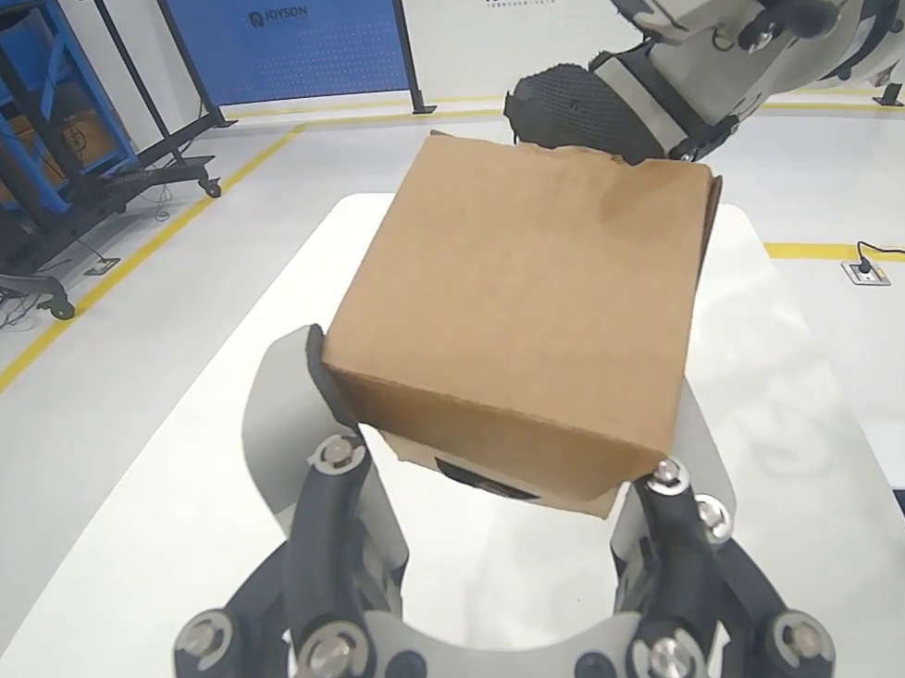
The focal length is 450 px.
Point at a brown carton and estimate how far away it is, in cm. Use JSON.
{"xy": [510, 332], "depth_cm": 9.8}
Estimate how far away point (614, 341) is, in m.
0.095
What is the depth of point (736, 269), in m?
0.510
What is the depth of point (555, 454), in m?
0.097
